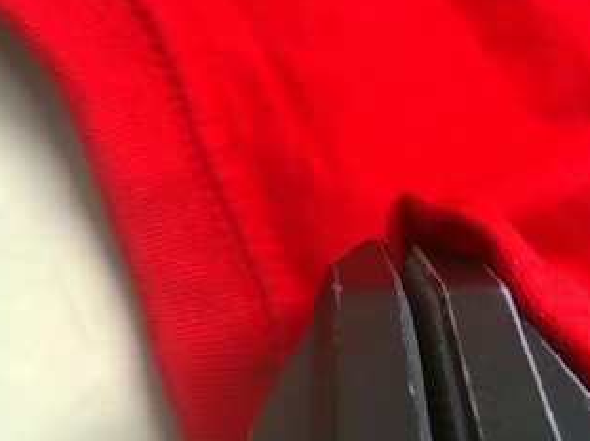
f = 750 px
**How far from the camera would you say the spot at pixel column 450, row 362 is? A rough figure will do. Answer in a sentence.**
In this image, the depth of the spot at pixel column 450, row 362 is roughly 7 cm.

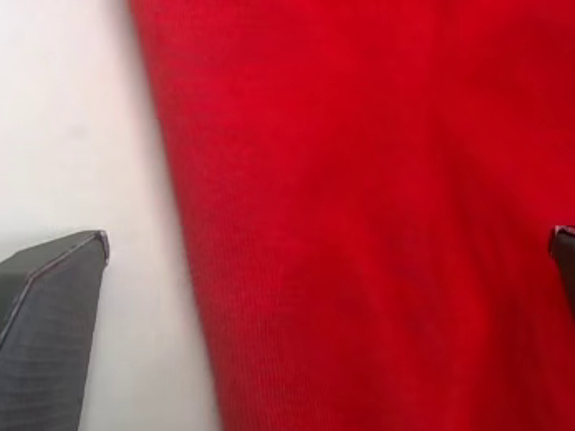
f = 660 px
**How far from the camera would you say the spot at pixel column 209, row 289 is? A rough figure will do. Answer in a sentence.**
In this image, the depth of the spot at pixel column 209, row 289 is roughly 10 cm.

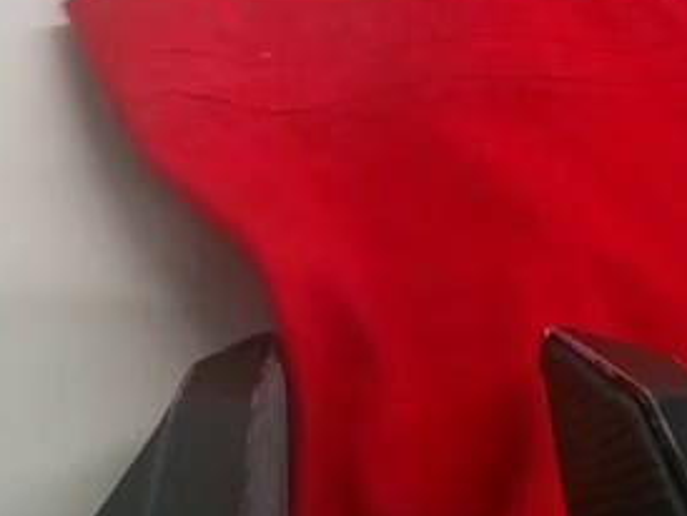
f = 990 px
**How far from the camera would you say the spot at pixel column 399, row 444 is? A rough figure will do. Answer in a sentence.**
In this image, the depth of the spot at pixel column 399, row 444 is roughly 10 cm.

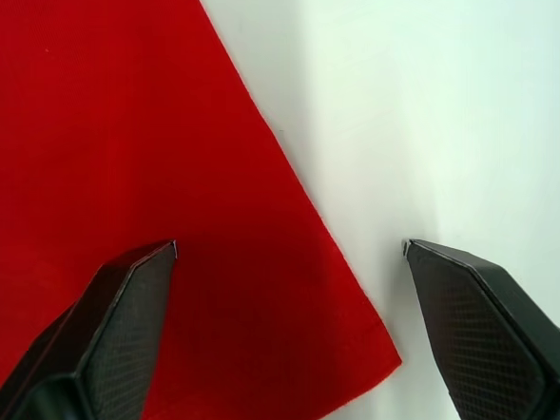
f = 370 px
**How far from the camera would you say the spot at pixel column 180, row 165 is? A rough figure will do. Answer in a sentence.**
In this image, the depth of the spot at pixel column 180, row 165 is roughly 10 cm.

